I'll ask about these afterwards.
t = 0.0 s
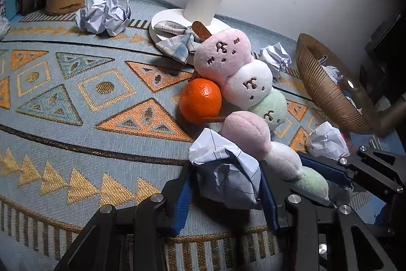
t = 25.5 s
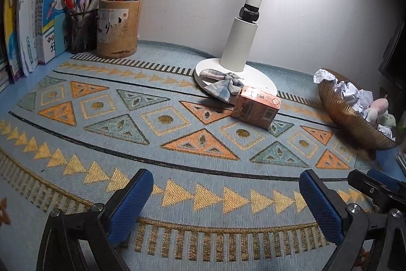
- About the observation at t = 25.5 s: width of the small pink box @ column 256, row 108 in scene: 57 millimetres.
